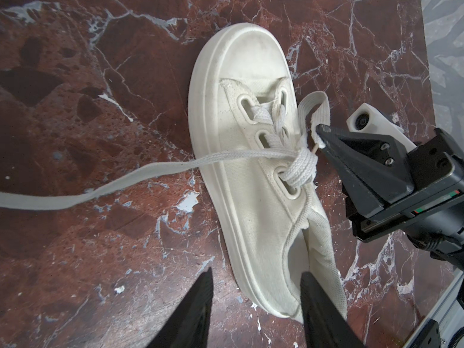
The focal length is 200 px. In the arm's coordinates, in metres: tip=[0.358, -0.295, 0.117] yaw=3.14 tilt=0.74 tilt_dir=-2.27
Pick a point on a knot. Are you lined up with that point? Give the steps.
Knot: pixel (302, 164)
Where the gripper would land if lowered vertically: (195, 236)
Gap right in the picture ≈ 0.047 m
Gap up in the picture ≈ 0.057 m
Picture right, in the arm's axes = (cos(yaw), sin(yaw)) = (cos(3.14), sin(3.14)) = (-1.000, 0.002)
Picture up, in the arm's axes = (-sin(yaw), cos(yaw)) = (-0.002, -1.000)
Move = gap right · picture right + gap up · picture up = 0.047 · (-1.000, 0.002) + 0.057 · (-0.002, -1.000) = (-0.047, -0.057) m
Goal = tip + move = (0.358, -0.295) + (-0.047, -0.057) = (0.311, -0.352) m
Distance to move = √((-0.047)² + (-0.057)²) = 0.074 m
Lined up (within 0.02 m)? 0.074 ≥ 0.02, so no
